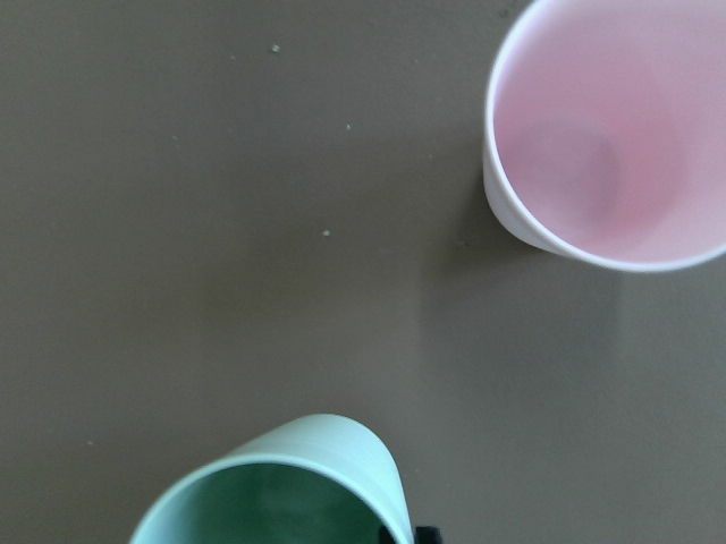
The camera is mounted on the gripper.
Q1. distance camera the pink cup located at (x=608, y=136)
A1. approximately 0.207 meters

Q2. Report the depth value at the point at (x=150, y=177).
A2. approximately 0.228 meters

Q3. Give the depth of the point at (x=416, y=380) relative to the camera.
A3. approximately 0.214 meters

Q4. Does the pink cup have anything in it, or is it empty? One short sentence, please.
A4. The pink cup looks empty in the part that can be seen.

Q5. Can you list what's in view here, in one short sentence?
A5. There is a pink cup, a pale teal cup and a bit of something black at the bottom edge, all against a plain grey-brown surface.

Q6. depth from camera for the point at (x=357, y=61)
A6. approximately 0.220 meters

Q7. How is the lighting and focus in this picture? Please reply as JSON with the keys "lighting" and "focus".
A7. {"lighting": "dim and soft", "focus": "slightly soft"}

